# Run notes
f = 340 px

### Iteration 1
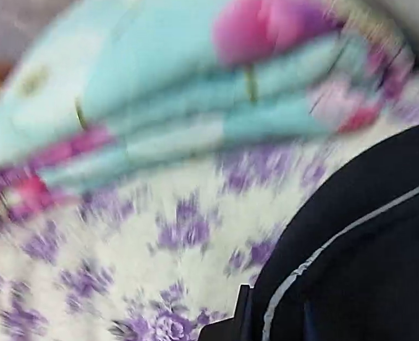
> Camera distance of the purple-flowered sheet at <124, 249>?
approximately 9.9 inches
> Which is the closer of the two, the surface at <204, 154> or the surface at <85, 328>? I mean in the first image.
the surface at <85, 328>

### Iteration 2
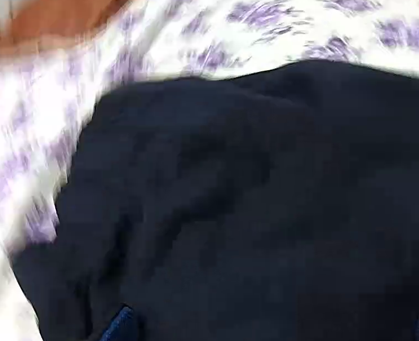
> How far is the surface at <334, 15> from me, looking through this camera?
approximately 11.1 inches
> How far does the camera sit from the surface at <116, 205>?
approximately 5.6 inches
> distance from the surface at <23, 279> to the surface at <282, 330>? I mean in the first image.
approximately 9.7 inches
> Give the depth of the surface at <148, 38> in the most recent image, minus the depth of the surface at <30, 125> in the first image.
2.0 inches
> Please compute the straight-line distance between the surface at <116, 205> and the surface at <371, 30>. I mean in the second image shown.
approximately 9.7 inches
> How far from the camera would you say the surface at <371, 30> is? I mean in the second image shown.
approximately 9.9 inches
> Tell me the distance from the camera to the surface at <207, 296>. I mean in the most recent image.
approximately 4.6 inches
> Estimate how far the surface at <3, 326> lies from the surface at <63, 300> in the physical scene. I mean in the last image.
approximately 2.8 inches
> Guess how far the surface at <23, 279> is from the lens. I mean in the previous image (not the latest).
approximately 9.9 inches
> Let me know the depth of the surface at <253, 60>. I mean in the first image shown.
approximately 9.9 inches
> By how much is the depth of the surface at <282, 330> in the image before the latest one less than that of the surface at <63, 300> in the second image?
0.9 inches
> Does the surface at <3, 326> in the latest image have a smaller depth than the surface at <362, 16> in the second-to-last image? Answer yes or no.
yes
